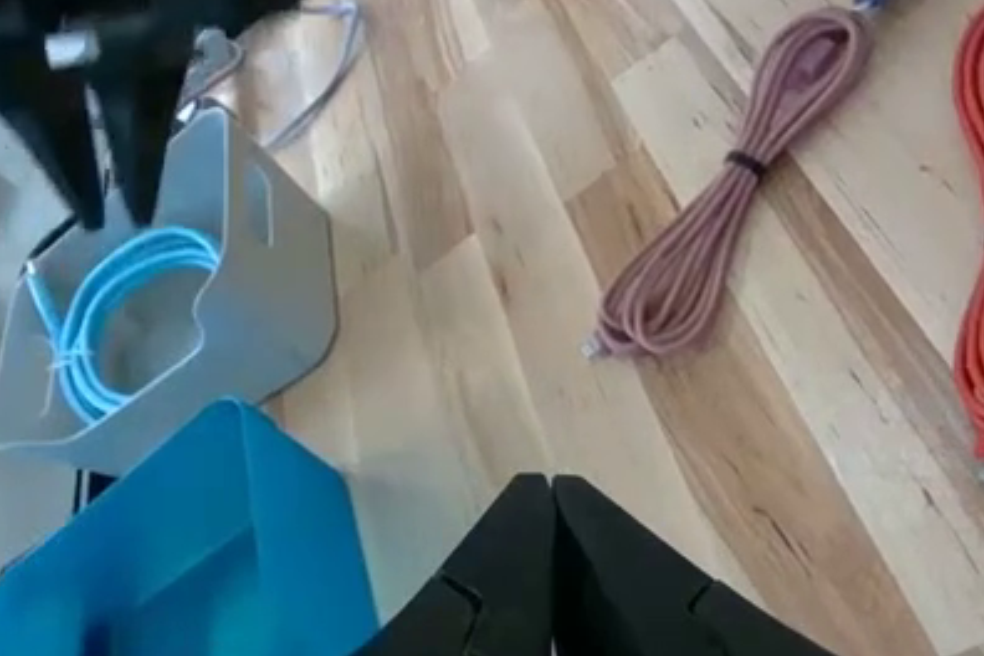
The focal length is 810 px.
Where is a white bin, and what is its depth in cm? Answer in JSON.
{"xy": [219, 336], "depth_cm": 38.2}
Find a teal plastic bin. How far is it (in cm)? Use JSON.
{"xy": [197, 577], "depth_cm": 40.9}
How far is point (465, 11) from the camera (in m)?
0.481
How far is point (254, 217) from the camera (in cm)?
39.8
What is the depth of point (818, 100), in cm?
30.1
